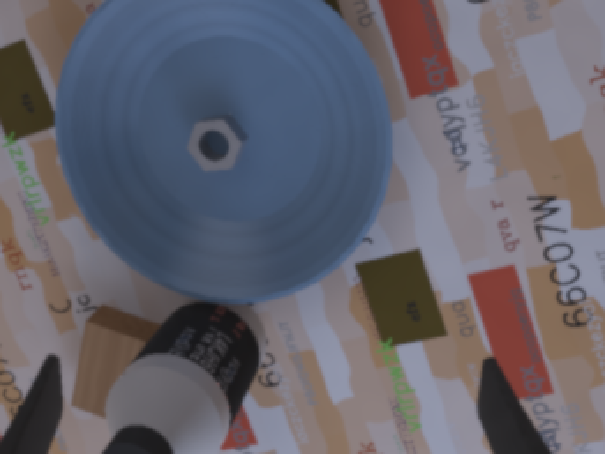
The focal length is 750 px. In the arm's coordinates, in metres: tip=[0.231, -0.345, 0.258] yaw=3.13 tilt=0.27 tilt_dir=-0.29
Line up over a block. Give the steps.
Block: pixel (106, 355)
Where the gripper would land: (386, 126)
Error right in the image ≈ -0.149 m
Error up in the image ≈ -0.146 m
Image right, in the arm's axes = (cos(yaw), sin(yaw)) = (cos(3.13), sin(3.13)) = (-1.000, 0.012)
Image up, in the arm's axes = (-sin(yaw), cos(yaw)) = (-0.012, -1.000)
Move = error right × image right + error up × image up = -0.149 × (-1.000, 0.012) + (-0.146) × (-0.012, -1.000) = (0.151, 0.144) m
Goal = tip + move = (0.231, -0.345) + (0.151, 0.144) = (0.382, -0.201) m
Length of the move = √(0.151² + 0.144²) = 0.209 m
Lined up before moving (within 0.02 m)? 0.209 ≥ 0.02, so no
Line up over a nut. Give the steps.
Nut: pixel (207, 152)
Where the gripper would land: (386, 126)
Error right in the image ≈ -0.092 m
Error up in the image ≈ -0.024 m
Image right, in the arm's axes = (cos(yaw), sin(yaw)) = (cos(3.13), sin(3.13)) = (-1.000, 0.012)
Image up, in the arm's axes = (-sin(yaw), cos(yaw)) = (-0.012, -1.000)
Move = error right × image right + error up × image up = -0.092 × (-1.000, 0.012) + (-0.024) × (-0.012, -1.000) = (0.092, 0.023) m
Goal = tip + move = (0.231, -0.345) + (0.092, 0.023) = (0.323, -0.322) m
Length of the move = √(0.092² + 0.023²) = 0.095 m
Lined up before moving (within 0.02 m)? 0.095 ≥ 0.02, so no
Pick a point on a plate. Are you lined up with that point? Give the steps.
Plate: pixel (244, 71)
Where the gripper would land: (386, 126)
Error right in the image ≈ -0.074 m
Error up in the image ≈ 0.018 m
Image right, in the arm's axes = (cos(yaw), sin(yaw)) = (cos(3.13), sin(3.13)) = (-1.000, 0.012)
Image up, in the arm's axes = (-sin(yaw), cos(yaw)) = (-0.012, -1.000)
Move = error right × image right + error up × image up = -0.074 × (-1.000, 0.012) + 0.018 × (-0.012, -1.000) = (0.074, -0.019) m
Goal = tip + move = (0.231, -0.345) + (0.074, -0.019) = (0.305, -0.364) m
Length of the move = √(0.074² + (-0.019)²) = 0.076 m
Lined up (within 0.02 m)? 0.076 ≥ 0.02, so no
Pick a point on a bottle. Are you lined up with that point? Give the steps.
Bottle: pixel (180, 396)
Where the gripper would land: (386, 126)
Error right in the image ≈ -0.079 m
Error up in the image ≈ -0.116 m
Image right, in the arm's axes = (cos(yaw), sin(yaw)) = (cos(3.13), sin(3.13)) = (-1.000, 0.012)
Image up, in the arm's axes = (-sin(yaw), cos(yaw)) = (-0.012, -1.000)
Move = error right × image right + error up × image up = -0.079 × (-1.000, 0.012) + (-0.116) × (-0.012, -1.000) = (0.080, 0.115) m
Goal = tip + move = (0.231, -0.345) + (0.080, 0.115) = (0.311, -0.230) m
Length of the move = √(0.080² + 0.115²) = 0.140 m
Lined up (within 0.02 m)? 0.140 ≥ 0.02, so no
